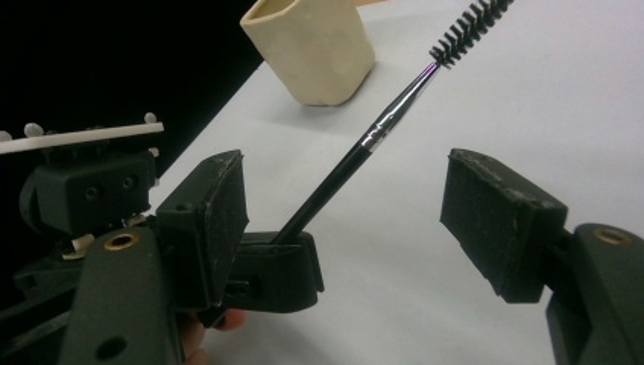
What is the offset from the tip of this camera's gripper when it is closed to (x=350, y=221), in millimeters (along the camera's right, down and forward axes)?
(12, 22, 130)

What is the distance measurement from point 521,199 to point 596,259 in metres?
0.017

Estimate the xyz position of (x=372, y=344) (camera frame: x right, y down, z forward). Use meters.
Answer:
(0.028, 0.090, 0.182)

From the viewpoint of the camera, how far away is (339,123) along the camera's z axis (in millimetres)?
322

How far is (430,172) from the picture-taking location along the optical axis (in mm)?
232

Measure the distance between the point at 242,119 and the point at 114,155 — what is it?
27.6 centimetres

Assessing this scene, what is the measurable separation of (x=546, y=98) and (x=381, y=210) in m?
0.134

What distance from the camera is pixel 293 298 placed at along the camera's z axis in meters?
0.116

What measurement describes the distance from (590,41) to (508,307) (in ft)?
0.659

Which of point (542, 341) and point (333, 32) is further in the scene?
point (333, 32)

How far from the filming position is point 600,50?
0.222 m

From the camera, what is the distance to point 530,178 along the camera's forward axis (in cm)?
19.3

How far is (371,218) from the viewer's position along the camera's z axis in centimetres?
23.4

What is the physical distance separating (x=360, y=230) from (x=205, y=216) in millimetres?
171

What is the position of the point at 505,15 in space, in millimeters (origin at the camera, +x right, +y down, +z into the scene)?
(165, -150, 295)

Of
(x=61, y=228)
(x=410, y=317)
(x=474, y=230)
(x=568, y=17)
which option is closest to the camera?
(x=474, y=230)

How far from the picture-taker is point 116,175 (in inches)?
6.33

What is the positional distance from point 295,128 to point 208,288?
29.4 cm

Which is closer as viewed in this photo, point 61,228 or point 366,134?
point 366,134

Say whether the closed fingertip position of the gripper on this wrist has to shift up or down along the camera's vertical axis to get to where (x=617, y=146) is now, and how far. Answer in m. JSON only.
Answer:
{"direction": "up", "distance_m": 0.026}

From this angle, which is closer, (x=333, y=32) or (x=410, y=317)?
(x=410, y=317)

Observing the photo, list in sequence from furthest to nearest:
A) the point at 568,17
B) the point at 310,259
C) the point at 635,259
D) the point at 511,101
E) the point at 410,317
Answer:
the point at 568,17
the point at 511,101
the point at 410,317
the point at 310,259
the point at 635,259

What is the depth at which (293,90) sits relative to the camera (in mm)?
347

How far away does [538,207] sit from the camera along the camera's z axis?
0.229 ft

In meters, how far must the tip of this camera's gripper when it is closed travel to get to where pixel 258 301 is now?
0.049

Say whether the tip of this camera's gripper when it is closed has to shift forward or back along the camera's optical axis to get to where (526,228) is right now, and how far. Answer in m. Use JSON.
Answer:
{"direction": "back", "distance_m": 0.041}

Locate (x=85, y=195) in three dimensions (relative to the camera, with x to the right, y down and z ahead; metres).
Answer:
(-0.107, 0.006, 0.148)
